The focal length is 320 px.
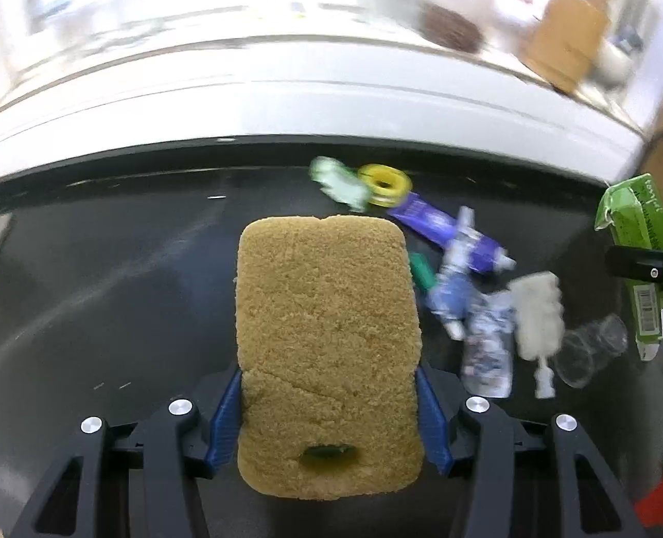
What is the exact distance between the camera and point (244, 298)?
10.7 centimetres

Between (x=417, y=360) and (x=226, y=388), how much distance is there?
6.3 cm

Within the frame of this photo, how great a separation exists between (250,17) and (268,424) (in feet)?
1.329

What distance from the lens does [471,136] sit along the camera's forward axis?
0.365 metres

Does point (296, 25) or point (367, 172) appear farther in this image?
point (367, 172)

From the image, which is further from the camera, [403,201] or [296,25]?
[403,201]

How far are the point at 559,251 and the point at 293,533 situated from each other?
444mm

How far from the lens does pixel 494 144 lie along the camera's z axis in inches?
14.72

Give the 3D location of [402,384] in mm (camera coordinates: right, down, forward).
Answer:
(24, 39, 100)

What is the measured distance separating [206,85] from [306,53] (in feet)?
0.387

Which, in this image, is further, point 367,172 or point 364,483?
point 367,172

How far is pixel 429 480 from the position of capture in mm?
211

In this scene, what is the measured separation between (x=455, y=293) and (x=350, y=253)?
195 mm

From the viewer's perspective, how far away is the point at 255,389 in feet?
0.319

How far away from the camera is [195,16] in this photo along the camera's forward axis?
0.905 ft

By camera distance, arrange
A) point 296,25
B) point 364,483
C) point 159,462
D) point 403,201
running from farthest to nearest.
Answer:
point 403,201
point 296,25
point 364,483
point 159,462

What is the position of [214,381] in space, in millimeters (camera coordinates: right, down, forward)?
(-38, 36, 93)

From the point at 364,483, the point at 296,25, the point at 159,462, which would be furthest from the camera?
the point at 296,25

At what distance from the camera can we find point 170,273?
0.967 ft

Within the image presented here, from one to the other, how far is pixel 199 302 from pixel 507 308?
29.5cm

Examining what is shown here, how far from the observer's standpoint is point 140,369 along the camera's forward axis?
24.1 centimetres

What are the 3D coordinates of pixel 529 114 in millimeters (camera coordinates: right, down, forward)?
(265, -204, 325)

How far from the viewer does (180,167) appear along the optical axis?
1.218 ft
